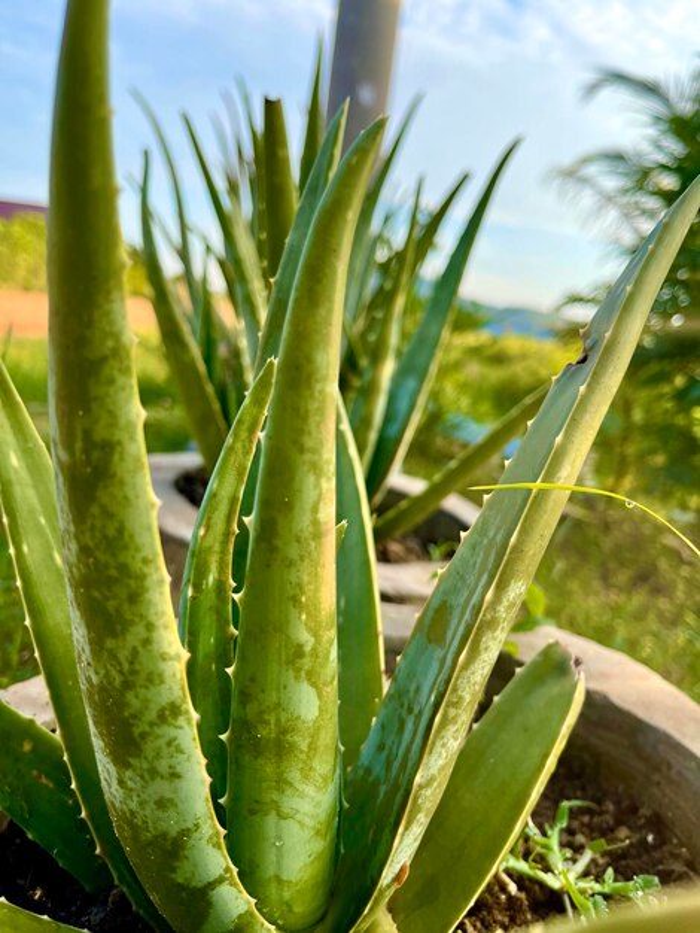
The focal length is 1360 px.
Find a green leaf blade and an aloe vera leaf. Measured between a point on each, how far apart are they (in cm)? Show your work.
Green leaf blade: at (216, 582), depth ≈ 75.7 cm
Aloe vera leaf: at (298, 592), depth ≈ 69.8 cm
Difference across the image ≈ 4.8 cm
Depth difference = 75.7 - 69.8 = 5.9 cm
Distance = √(difference across the image² + depth difference²) = √(4.8² + 5.9²) = 7.6 cm
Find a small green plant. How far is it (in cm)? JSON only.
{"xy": [572, 866], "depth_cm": 92.3}
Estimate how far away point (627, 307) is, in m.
0.733
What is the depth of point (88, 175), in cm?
60.3
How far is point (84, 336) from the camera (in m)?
0.622
